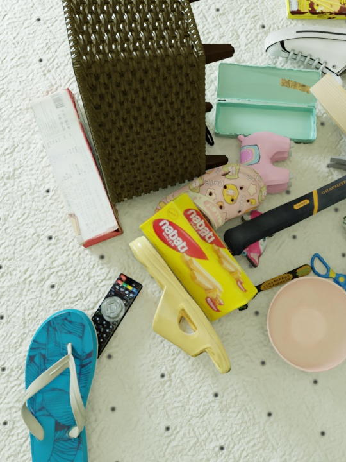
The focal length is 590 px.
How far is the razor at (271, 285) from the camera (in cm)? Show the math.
Edges: (238, 308), (310, 267)
Physical size across the view ≈ 14.2 cm
Size in pixels = √((310 − 238)² + (308 − 267)²) = 83 px
Depth = focal length × physical size ÷ size in pixels = 590 × 14.2 ÷ 83 = 100.9 cm
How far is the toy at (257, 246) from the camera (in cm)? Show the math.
Edges: (252, 210), (255, 267)
Physical size across the view ≈ 9.7 cm
Size in pixels = √((255 − 252)² + (267 − 210)²) = 57 px
Depth = focal length × physical size ÷ size in pixels = 590 × 9.7 ÷ 57 = 100.4 cm
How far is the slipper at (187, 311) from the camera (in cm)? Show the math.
Edges: (129, 243), (226, 372)
Physical size across the view ≈ 25.9 cm
Size in pixels = √((226 − 129)² + (372 − 243)²) = 161 px
Depth = focal length × physical size ÷ size in pixels = 590 × 25.9 ÷ 161 = 94.9 cm
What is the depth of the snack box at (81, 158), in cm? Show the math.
Edges: (49, 95), (101, 241)
Physical size across the view ≈ 26.7 cm
Size in pixels = √((101 − 49)² + (241 − 95)²) = 155 px
Depth = focal length × physical size ÷ size in pixels = 590 × 26.7 ÷ 155 = 101.6 cm
